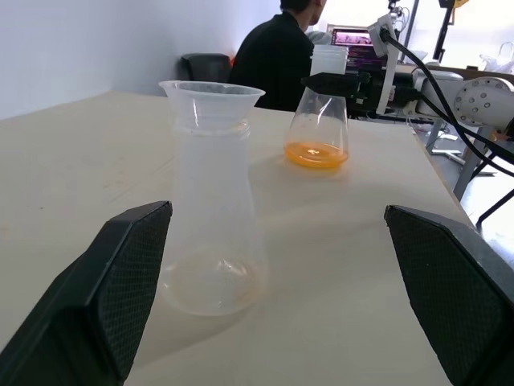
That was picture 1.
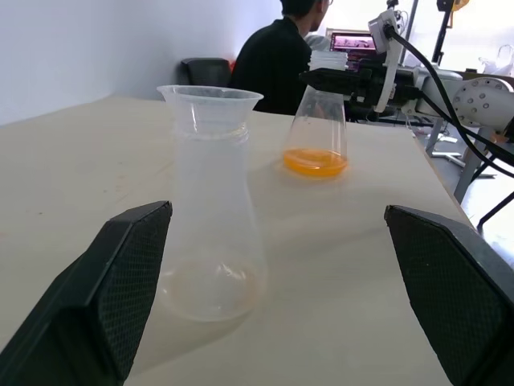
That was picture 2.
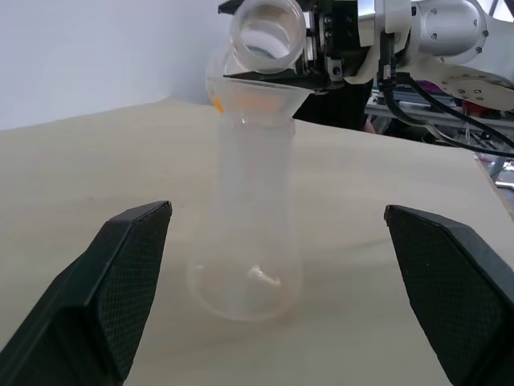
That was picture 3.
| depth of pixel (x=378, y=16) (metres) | 0.210 |
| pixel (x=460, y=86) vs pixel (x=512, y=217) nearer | pixel (x=460, y=86) |
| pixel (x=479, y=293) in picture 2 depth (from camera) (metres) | 0.062 |
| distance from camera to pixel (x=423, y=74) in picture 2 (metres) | 0.369 |
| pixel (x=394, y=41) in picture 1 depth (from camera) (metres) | 0.347 |
